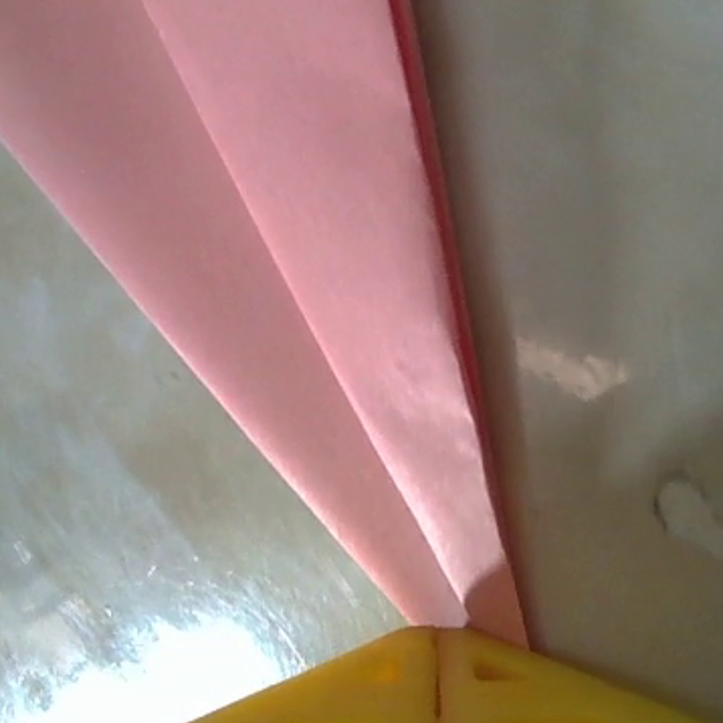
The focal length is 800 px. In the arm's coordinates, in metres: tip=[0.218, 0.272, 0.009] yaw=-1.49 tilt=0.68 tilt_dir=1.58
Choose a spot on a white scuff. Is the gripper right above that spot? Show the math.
White scuff: at (707, 528)
Where the gripper would land: (449, 661)
Error right in the image ≈ 0.027 m
Error up in the image ≈ 0.030 m
Image right, in the arm's axes = (cos(yaw), sin(yaw)) = (cos(-1.49), sin(-1.49)) = (0.081, -0.997)
Image up, in the arm's axes = (-sin(yaw), cos(yaw)) = (0.997, 0.081)
Move = error right × image right + error up × image up = 0.027 × (0.081, -0.997) + 0.030 × (0.997, 0.081) = (0.032, -0.024) m
Target = tip + move = (0.218, 0.272) + (0.032, -0.024) = (0.250, 0.248) m
Length of the move = √(0.032² + (-0.024)²) = 0.040 m
Lined up (within 0.02 m)? 0.040 ≥ 0.02, so no
